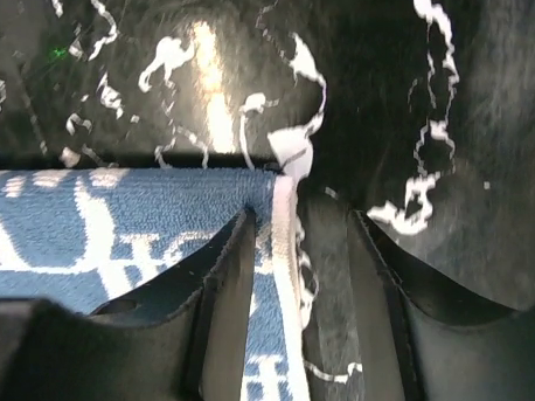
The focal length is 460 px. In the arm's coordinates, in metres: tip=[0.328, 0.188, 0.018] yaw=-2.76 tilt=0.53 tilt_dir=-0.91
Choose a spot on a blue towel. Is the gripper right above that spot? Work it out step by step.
Blue towel: at (71, 236)
Spot straight below the gripper: (300, 222)
Error right in the image ≈ -0.078 m
Error up in the image ≈ -0.007 m
Image right, in the arm's axes = (cos(yaw), sin(yaw)) = (cos(-2.76), sin(-2.76)) = (-0.928, -0.372)
Image up, in the arm's axes = (-sin(yaw), cos(yaw)) = (0.372, -0.928)
Move = error right · image right + error up · image up = -0.078 · (-0.928, -0.372) + (-0.007) · (0.372, -0.928) = (0.070, 0.036) m
New position = tip + move = (0.328, 0.188) + (0.070, 0.036) = (0.398, 0.224) m
Length of the move = √(0.070² + 0.036²) = 0.079 m
Lined up (within 0.02 m)? 0.079 ≥ 0.02, so no
